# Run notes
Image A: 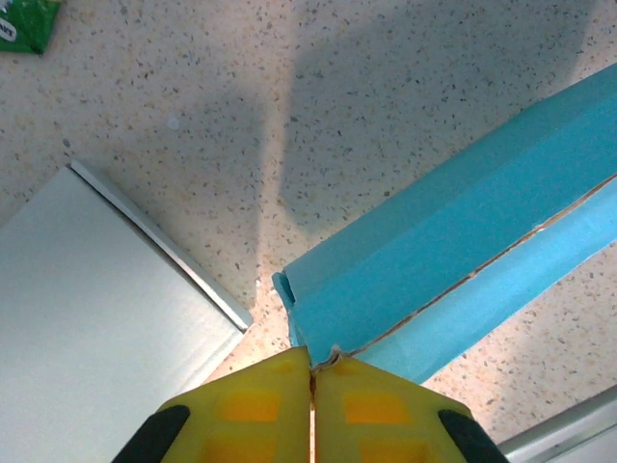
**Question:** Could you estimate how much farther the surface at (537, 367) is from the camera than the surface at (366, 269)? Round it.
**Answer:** 13 centimetres

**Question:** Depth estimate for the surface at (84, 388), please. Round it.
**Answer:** 20 centimetres

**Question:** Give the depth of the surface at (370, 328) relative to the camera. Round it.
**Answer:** 10 centimetres

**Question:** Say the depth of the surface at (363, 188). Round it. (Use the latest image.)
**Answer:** 24 centimetres

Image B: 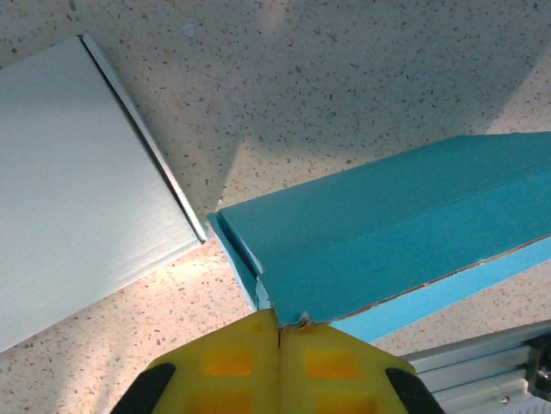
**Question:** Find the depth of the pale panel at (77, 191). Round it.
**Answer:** 18 centimetres

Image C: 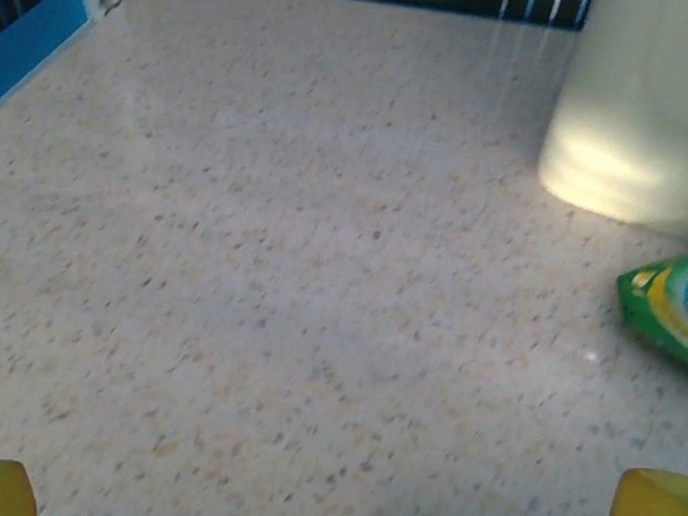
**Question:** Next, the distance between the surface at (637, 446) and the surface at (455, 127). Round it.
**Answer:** 19 centimetres

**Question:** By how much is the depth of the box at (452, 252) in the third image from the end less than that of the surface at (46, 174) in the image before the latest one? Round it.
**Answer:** 5 centimetres

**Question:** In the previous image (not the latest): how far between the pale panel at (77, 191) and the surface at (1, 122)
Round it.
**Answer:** 5 centimetres

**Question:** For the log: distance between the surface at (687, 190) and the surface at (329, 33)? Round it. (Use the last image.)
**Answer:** 25 centimetres

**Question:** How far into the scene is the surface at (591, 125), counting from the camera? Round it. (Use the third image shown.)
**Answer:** 26 centimetres

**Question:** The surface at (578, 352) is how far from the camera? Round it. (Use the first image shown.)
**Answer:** 25 centimetres

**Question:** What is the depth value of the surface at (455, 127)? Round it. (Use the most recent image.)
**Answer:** 33 centimetres

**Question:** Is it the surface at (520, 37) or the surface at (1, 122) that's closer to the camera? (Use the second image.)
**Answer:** the surface at (1, 122)

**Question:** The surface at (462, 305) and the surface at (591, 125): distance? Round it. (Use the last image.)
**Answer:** 10 centimetres

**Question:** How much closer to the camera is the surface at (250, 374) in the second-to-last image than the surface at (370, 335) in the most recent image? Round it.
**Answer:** 16 centimetres

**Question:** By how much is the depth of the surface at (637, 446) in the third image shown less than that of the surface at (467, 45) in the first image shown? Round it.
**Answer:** 4 centimetres

